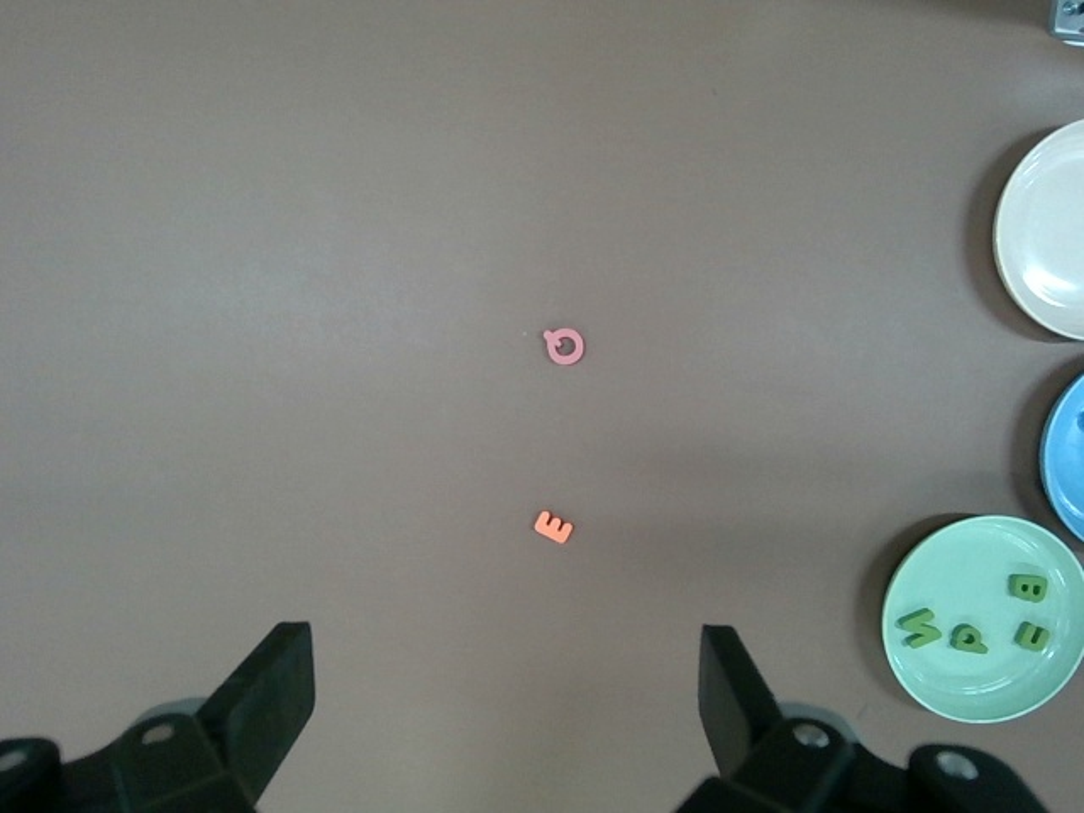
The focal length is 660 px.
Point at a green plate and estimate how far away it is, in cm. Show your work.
Location: (988, 575)
Opposite edges: (983, 517), (983, 722)
Span in pixels = 722 - 517 = 205 px
Real span ≈ 19.6 cm
Distance from the camera = focal length × real span / span in pixels = 660 × 19.6 / 205 = 63.1 cm
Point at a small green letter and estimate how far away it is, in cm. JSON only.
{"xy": [966, 639], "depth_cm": 62.3}
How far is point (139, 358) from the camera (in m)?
0.593
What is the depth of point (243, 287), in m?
0.591
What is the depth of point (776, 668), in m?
0.631
